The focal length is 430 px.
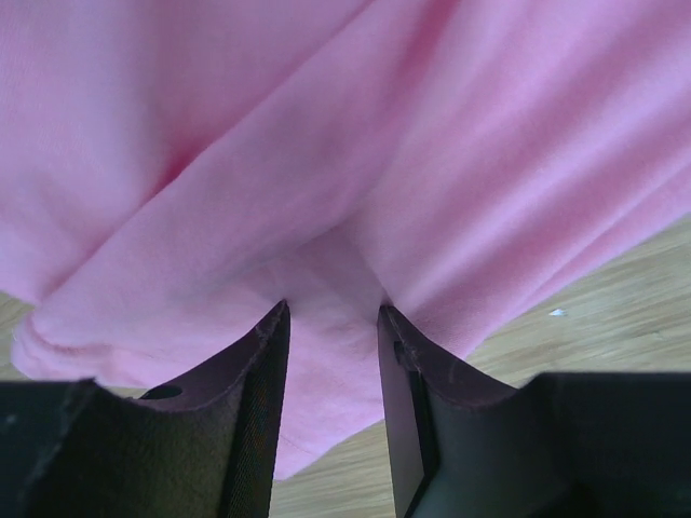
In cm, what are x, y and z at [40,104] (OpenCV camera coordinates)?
(-8.5, -4.4, 11.7)

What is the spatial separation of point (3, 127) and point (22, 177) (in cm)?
1.6

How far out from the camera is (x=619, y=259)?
128 millimetres

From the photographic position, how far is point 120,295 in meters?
0.15

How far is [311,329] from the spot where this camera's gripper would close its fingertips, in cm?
1.7

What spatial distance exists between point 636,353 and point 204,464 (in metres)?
0.16

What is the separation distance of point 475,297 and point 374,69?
0.08m

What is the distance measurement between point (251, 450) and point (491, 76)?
107 millimetres

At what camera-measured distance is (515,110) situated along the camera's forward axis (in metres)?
0.12

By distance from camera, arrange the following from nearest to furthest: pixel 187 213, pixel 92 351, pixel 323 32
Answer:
1. pixel 323 32
2. pixel 187 213
3. pixel 92 351

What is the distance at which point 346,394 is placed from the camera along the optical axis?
0.18m

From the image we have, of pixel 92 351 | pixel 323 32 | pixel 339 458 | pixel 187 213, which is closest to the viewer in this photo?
pixel 323 32

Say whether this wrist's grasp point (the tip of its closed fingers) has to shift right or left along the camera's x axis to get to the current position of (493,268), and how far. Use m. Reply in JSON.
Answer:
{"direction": "right", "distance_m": 0.053}

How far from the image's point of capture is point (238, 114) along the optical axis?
120 millimetres

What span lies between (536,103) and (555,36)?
0.055 feet

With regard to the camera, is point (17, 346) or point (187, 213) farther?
point (17, 346)

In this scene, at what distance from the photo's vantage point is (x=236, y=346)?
0.337ft

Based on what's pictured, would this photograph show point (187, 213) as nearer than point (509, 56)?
No

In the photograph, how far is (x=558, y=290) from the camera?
0.14 m

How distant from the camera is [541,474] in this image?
0.04 m

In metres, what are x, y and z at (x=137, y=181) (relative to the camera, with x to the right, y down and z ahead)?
(-0.064, -0.025, 0.130)

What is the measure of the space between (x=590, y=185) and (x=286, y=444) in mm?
170

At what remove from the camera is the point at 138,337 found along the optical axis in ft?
0.53

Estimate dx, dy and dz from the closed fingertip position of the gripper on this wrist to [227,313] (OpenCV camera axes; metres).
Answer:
(-0.040, 0.001, 0.006)

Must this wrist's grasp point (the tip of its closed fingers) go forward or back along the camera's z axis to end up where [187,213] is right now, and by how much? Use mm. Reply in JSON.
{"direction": "back", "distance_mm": 19}

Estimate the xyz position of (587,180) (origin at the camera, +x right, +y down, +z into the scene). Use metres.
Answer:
(0.071, -0.024, 0.124)

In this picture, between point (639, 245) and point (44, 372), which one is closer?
point (639, 245)
